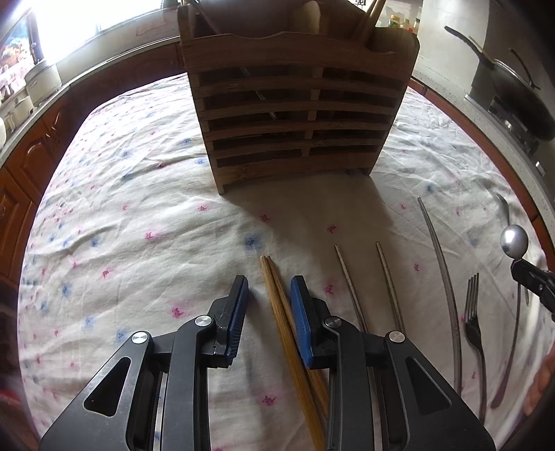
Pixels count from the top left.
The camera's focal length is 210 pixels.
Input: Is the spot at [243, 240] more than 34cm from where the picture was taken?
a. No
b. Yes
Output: a.
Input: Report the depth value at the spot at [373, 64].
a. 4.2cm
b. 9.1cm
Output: b.
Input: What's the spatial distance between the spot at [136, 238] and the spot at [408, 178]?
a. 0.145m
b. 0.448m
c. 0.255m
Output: c.
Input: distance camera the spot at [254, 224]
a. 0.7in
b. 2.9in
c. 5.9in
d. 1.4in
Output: c.
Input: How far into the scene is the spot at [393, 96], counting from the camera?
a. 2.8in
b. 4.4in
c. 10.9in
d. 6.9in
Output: b.
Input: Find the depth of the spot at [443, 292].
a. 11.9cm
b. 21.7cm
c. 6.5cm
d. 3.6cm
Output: a.
